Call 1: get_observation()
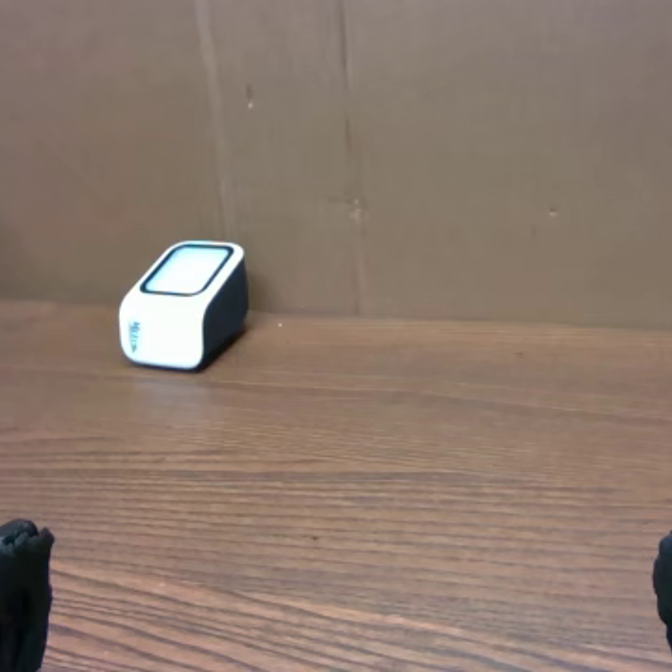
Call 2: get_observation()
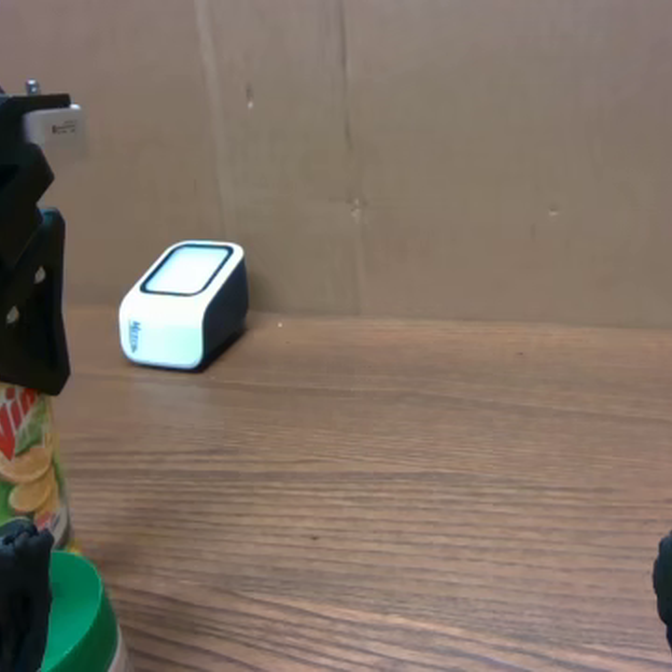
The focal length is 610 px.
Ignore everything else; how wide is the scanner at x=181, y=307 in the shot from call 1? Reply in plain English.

For the scanner at x=181, y=307 in the shot from call 1, the width is 122mm.

